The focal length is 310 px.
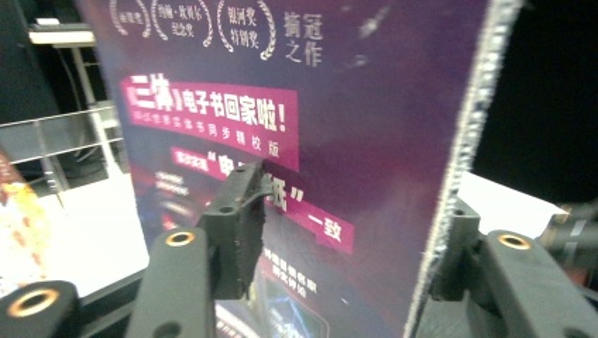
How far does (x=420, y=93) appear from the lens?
7.9 cm

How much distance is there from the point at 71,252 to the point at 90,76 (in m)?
1.567

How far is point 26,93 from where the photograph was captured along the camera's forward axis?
1274 millimetres

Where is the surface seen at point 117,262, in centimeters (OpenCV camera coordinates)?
(-18.4, 9.4, 30.7)

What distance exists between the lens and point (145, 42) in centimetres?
15.5

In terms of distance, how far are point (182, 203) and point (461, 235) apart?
0.147 m

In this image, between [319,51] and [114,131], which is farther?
[114,131]

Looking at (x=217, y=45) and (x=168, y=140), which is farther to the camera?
(x=168, y=140)

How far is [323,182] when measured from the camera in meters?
0.108

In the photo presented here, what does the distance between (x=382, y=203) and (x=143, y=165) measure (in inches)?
6.22

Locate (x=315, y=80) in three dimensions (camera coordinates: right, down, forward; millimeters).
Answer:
(5, -29, 101)

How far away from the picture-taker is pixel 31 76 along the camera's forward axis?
1.240 meters

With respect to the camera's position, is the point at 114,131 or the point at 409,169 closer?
the point at 409,169

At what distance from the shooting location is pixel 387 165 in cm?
9.3

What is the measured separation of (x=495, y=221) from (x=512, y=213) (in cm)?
3.7

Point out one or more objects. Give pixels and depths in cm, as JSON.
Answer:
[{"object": "purple book", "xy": [303, 141], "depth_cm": 10.9}]

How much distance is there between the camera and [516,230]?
14.45 inches

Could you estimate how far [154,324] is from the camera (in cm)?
4.8
